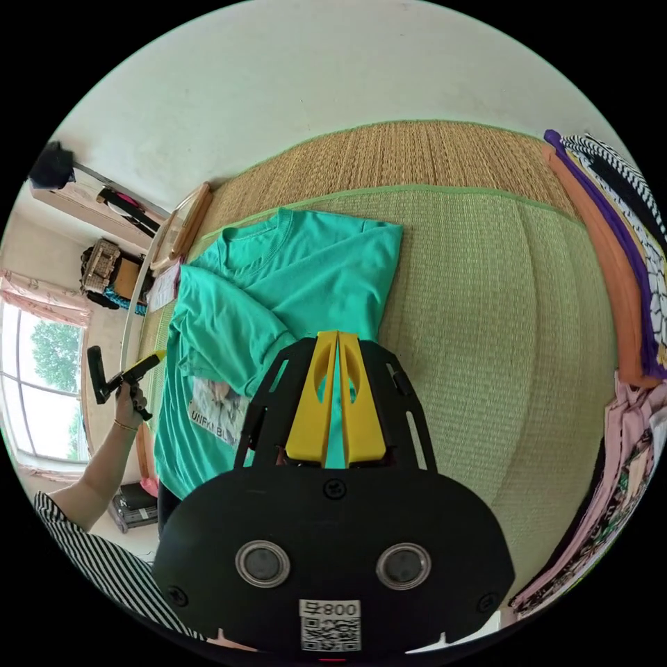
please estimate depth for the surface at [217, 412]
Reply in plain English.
Relative to the camera, the surface at [217, 412] sits at a depth of 35.8 centimeters.
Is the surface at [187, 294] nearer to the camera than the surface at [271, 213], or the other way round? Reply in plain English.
Looking at the surface at [271, 213] and the surface at [187, 294], the camera sits closer to the surface at [271, 213].
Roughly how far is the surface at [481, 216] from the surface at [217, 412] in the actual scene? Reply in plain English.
The vector from the surface at [481, 216] to the surface at [217, 412] has a length of 61.3 centimeters.
